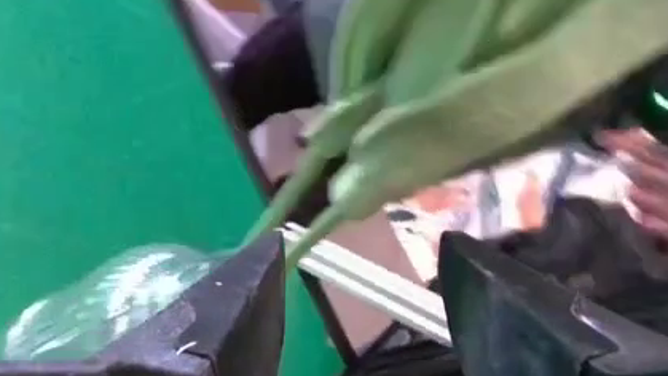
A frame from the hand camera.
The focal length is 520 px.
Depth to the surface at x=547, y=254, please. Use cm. Its depth is about 48.7 centimetres.
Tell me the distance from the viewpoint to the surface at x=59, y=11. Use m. Depth: 0.302 metres.
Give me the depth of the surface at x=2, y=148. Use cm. About 24.8 centimetres.
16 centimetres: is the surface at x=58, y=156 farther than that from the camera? yes
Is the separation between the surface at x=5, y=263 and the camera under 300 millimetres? yes
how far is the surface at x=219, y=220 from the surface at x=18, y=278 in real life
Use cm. About 12.8 centimetres, straight-line.
